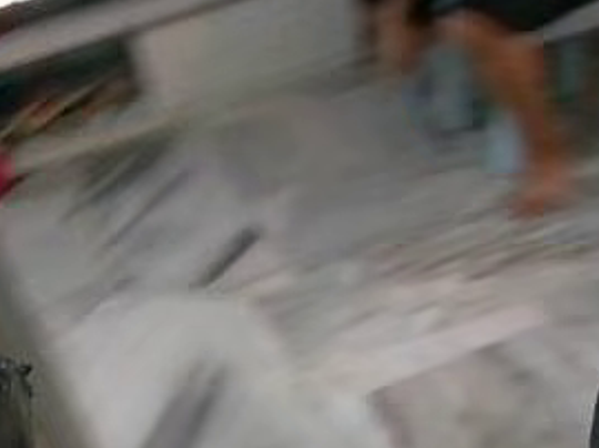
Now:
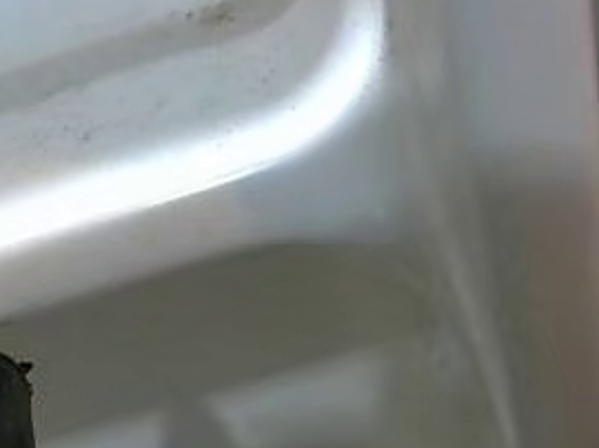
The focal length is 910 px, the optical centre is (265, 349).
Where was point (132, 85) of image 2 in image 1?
out of view
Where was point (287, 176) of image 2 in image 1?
out of view
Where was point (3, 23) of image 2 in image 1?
out of view
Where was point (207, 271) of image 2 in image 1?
out of view
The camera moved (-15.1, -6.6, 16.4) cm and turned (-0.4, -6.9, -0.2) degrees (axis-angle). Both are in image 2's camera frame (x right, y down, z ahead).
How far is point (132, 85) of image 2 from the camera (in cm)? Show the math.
Match in image 1: out of view, so can't triangulate
Depth by eye ~ 8.4 cm
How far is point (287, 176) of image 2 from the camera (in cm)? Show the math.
Match in image 1: out of view, so can't triangulate
Depth by eye ~ 7.5 cm
